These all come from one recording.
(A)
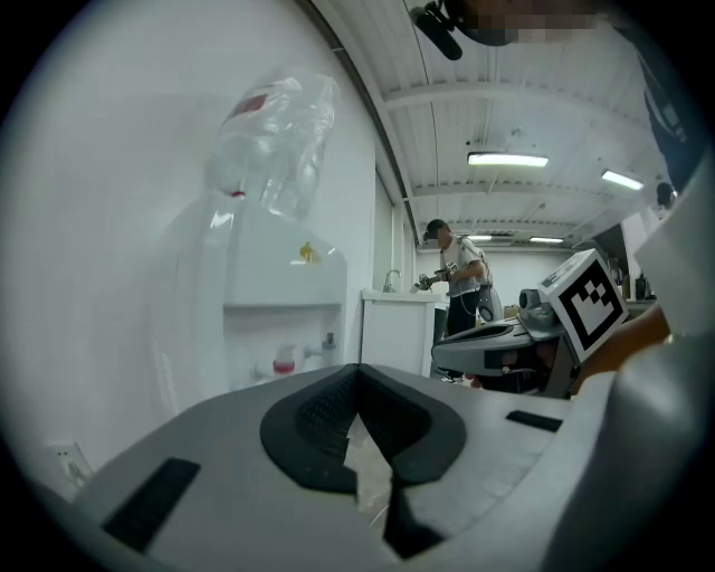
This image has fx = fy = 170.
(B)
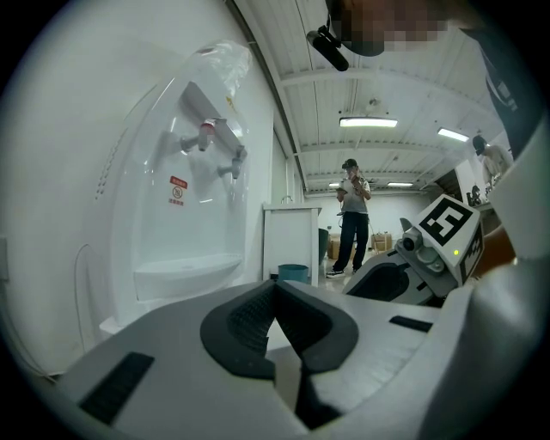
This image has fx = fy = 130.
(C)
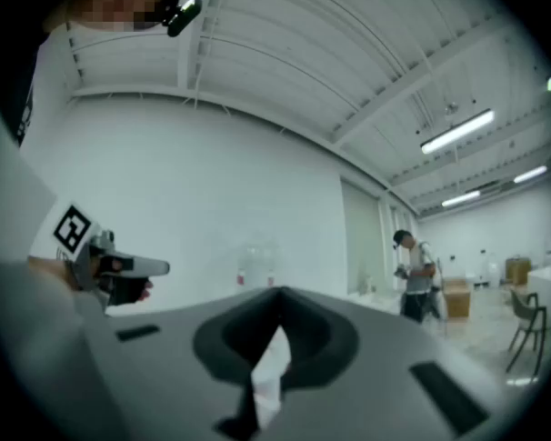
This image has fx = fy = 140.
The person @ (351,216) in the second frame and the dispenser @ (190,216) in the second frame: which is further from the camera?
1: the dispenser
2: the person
2
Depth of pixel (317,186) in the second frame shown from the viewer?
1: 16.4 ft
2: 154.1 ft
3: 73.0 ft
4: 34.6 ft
1
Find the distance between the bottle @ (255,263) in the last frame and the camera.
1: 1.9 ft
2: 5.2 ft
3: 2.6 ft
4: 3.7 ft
3
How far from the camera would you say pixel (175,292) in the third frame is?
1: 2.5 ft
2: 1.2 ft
1
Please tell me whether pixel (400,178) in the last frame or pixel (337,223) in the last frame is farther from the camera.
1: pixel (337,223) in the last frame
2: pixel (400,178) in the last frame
2
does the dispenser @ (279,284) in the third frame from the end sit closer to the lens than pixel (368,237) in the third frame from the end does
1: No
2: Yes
2
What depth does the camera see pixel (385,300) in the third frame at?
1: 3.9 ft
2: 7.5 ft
1
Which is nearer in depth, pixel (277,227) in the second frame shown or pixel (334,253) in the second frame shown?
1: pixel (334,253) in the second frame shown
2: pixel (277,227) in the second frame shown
2
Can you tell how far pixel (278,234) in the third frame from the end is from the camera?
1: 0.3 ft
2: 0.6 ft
2
